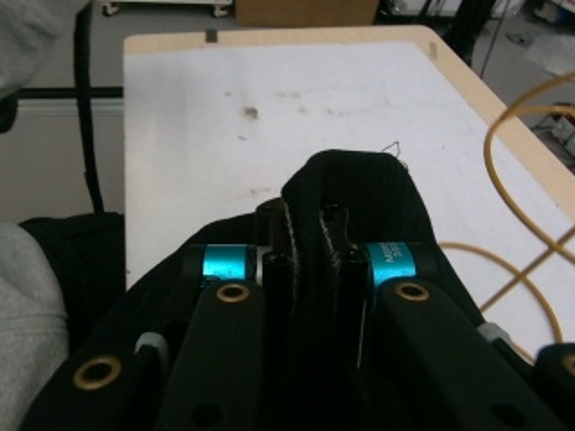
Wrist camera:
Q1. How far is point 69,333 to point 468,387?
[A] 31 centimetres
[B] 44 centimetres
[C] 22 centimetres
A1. B

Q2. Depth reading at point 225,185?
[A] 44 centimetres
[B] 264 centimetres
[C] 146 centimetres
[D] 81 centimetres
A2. A

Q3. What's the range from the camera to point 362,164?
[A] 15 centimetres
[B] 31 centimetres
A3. A

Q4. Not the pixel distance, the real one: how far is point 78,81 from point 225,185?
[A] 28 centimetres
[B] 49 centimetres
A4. A

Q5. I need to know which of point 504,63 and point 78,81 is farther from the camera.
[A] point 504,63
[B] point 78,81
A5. A

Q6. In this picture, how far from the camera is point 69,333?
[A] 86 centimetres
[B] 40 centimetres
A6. B

